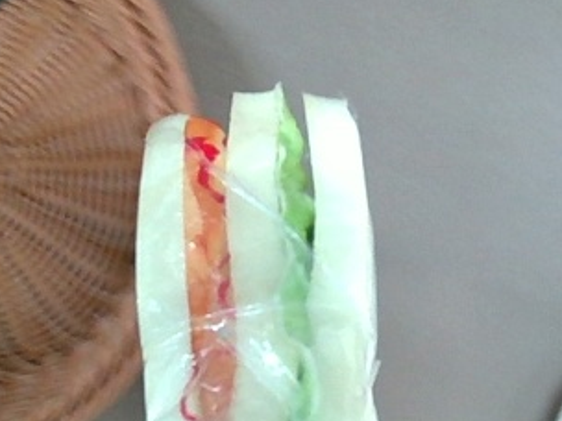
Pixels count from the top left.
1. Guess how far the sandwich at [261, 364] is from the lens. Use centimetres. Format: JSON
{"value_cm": 12.4}
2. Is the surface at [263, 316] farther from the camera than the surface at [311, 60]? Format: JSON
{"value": false}
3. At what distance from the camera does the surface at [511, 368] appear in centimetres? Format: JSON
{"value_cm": 35.8}
